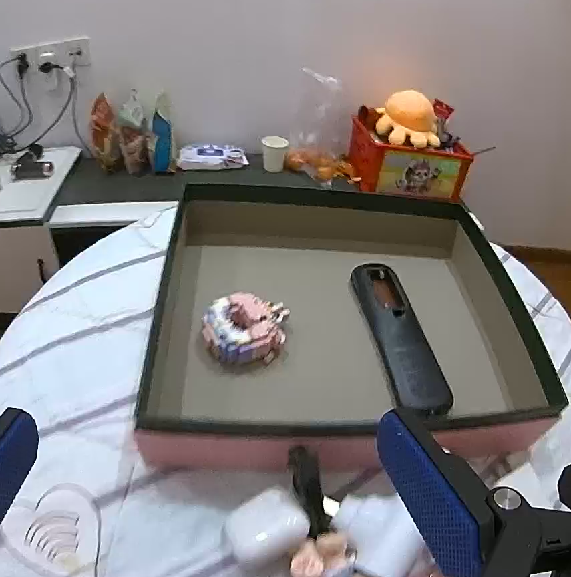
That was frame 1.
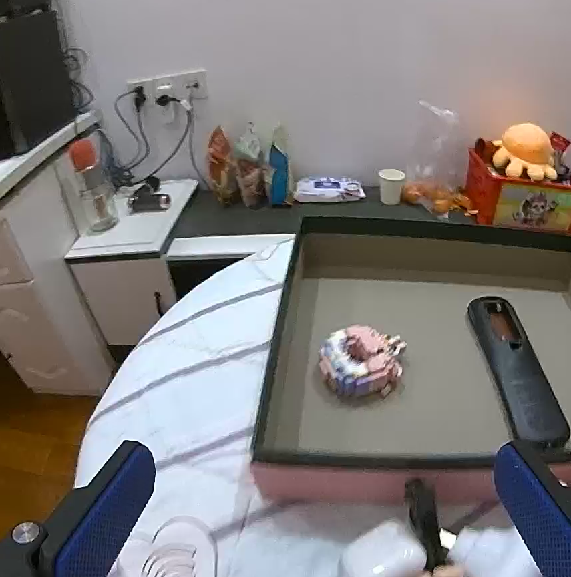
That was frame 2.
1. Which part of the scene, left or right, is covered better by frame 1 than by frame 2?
right
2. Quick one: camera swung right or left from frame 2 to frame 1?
right
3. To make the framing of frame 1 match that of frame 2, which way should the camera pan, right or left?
left
